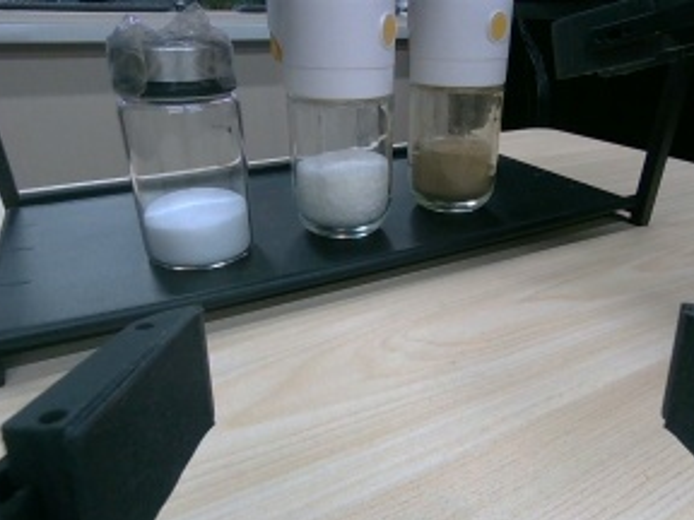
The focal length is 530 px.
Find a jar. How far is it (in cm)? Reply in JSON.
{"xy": [461, 30], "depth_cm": 28.9}
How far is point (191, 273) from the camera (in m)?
0.27
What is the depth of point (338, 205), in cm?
29.4
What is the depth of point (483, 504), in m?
0.16
